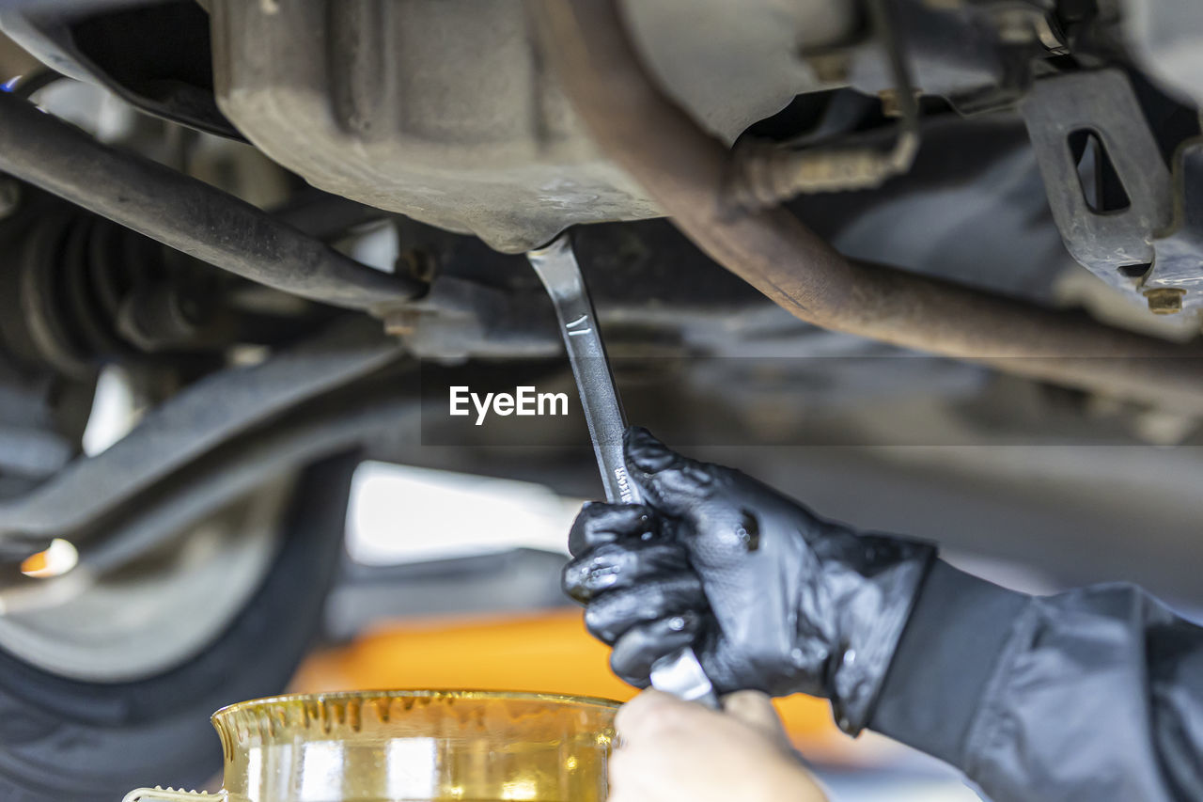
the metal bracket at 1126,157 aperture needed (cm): 4.9
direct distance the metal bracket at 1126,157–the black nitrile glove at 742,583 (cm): 24.3
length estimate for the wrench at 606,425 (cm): 22.2
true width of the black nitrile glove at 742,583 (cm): 9.1
